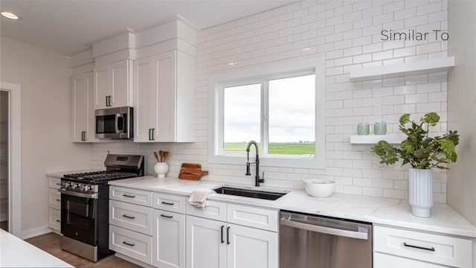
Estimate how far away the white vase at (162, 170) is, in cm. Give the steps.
Edge pixels: (161, 162), (161, 178)
Actual size ≈ 21.0 cm
Size in the image = 178 - 162 = 16 px
Focal length ≈ 250 px
Distance = focal length × actual size / size in the image = 250 × 21.0 / 16 = 328.1 cm
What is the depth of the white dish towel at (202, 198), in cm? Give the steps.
Edge pixels: (191, 193), (215, 192)
Actual size ≈ 21.8 cm
Size in the image = √((215 - 191)² + (193 - 192)²) = 24 px
Distance = focal length × actual size / size in the image = 250 × 21.8 / 24 = 227.1 cm
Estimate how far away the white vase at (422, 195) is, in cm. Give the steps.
Edge pixels: (420, 168), (420, 217)
Actual size ≈ 30.0 cm
Size in the image = 217 - 168 = 49 px
Distance = focal length × actual size / size in the image = 250 × 30.0 / 49 = 153.1 cm
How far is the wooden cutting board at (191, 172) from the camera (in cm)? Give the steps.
Edge pixels: (179, 170), (208, 173)
Actual size ≈ 35.3 cm
Size in the image = √((208 - 179)² + (173 - 170)²) = 29 px
Distance = focal length × actual size / size in the image = 250 × 35.3 / 29 = 304.3 cm
